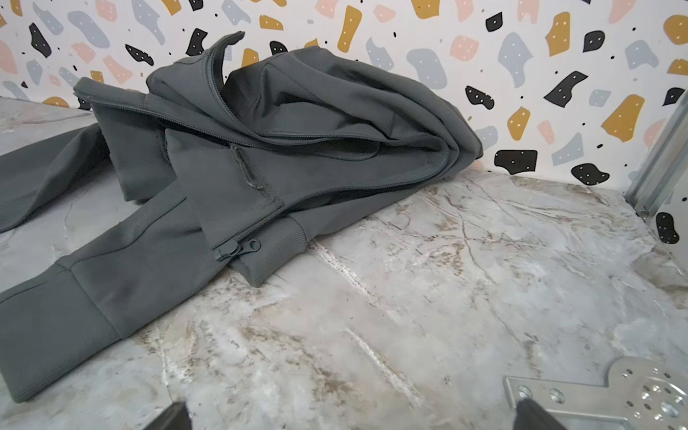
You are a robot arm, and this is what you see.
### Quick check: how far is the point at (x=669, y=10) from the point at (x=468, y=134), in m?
0.240 m

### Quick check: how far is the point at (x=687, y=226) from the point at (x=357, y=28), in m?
0.461 m

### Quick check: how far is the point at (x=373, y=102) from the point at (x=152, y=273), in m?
0.252 m

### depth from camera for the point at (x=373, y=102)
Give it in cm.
34.9 cm

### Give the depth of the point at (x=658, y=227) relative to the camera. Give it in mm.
420 mm

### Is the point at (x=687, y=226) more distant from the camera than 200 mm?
Yes

